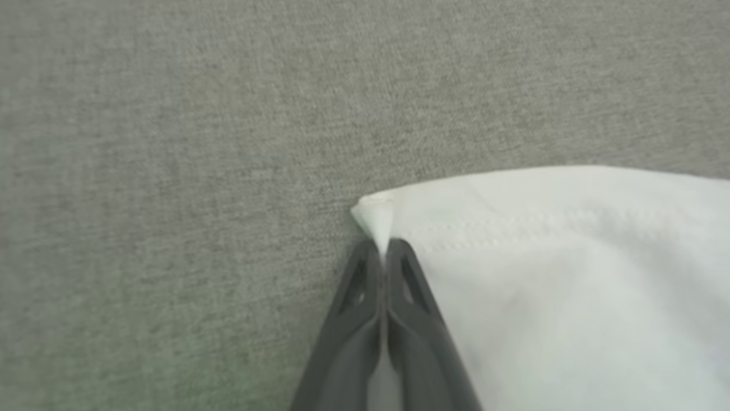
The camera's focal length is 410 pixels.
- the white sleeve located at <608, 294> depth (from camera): 3.7 inches
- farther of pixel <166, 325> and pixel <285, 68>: Pixel <285, 68>
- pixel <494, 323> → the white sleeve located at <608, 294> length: 1.2 inches
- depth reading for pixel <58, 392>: 3.3 inches
